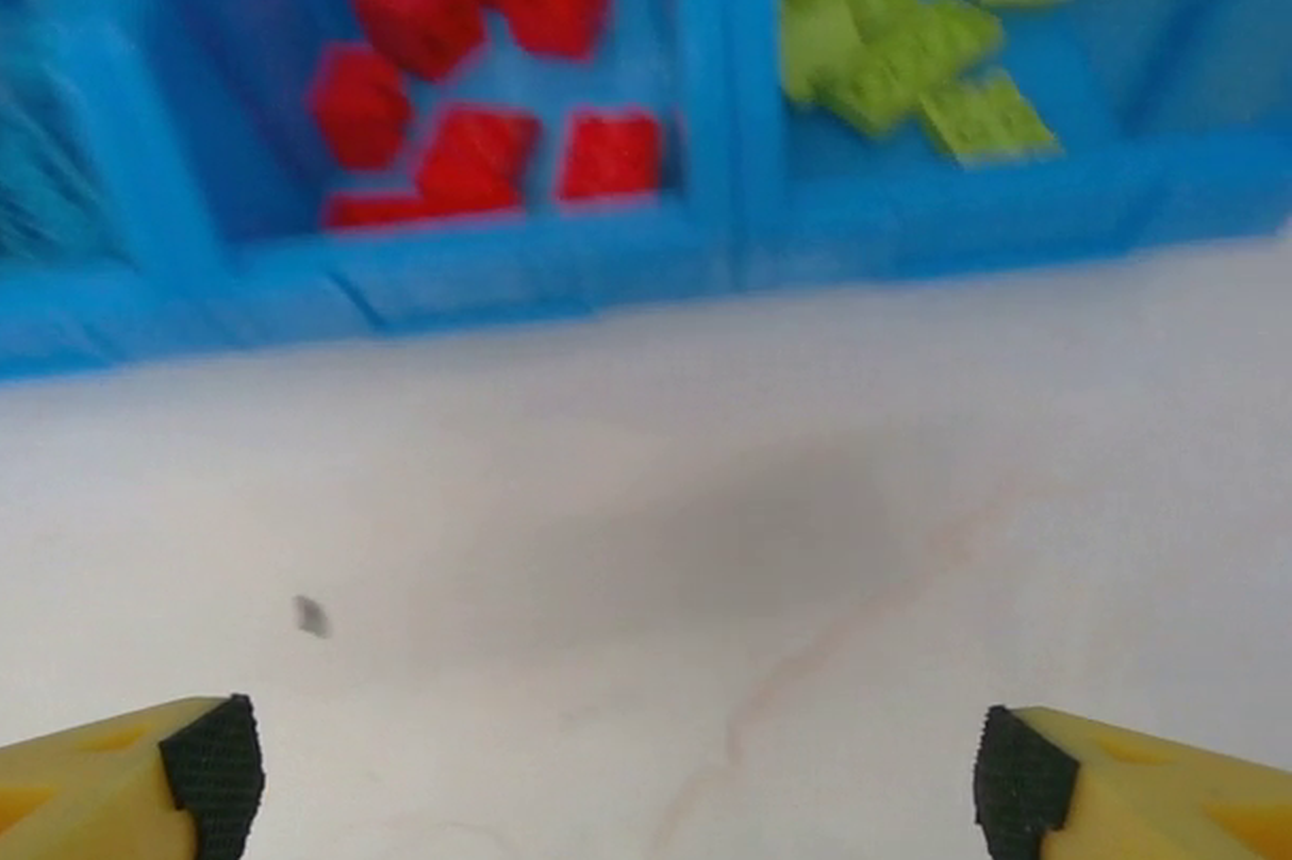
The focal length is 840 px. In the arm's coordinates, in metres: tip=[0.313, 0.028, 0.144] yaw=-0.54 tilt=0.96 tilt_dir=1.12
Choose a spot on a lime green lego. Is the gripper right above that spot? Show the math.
Lime green lego: at (943, 37)
Going straight down, the gripper lands at: (675, 826)
Error right in the image ≈ 0.105 m
Error up in the image ≈ 0.257 m
Image right, in the arm's axes = (cos(yaw), sin(yaw)) = (cos(-0.54), sin(-0.54)) = (0.858, -0.514)
Image up, in the arm's axes = (-sin(yaw), cos(yaw)) = (0.514, 0.858)
Move = error right × image right + error up × image up = 0.105 × (0.858, -0.514) + 0.257 × (0.514, 0.858) = (0.222, 0.167) m
New position = tip + move = (0.313, 0.028) + (0.222, 0.167) = (0.535, 0.195) m
Distance to move = √(0.222² + 0.167²) = 0.278 m
Lined up (within 0.02 m)? 0.278 ≥ 0.02, so no
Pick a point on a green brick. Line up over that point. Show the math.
Green brick: at (982, 122)
Going straight down, the gripper lands at: (675, 826)
Error right in the image ≈ 0.110 m
Error up in the image ≈ 0.217 m
Image right, in the arm's axes = (cos(yaw), sin(yaw)) = (cos(-0.54), sin(-0.54)) = (0.858, -0.514)
Image up, in the arm's axes = (-sin(yaw), cos(yaw)) = (0.514, 0.858)
Move = error right × image right + error up × image up = 0.110 × (0.858, -0.514) + 0.217 × (0.514, 0.858) = (0.206, 0.130) m
New position = tip + move = (0.313, 0.028) + (0.206, 0.130) = (0.519, 0.158) m
Distance to move = √(0.206² + 0.130²) = 0.244 m
Lined up already (within 0.02 m)? 0.244 ≥ 0.02, so no
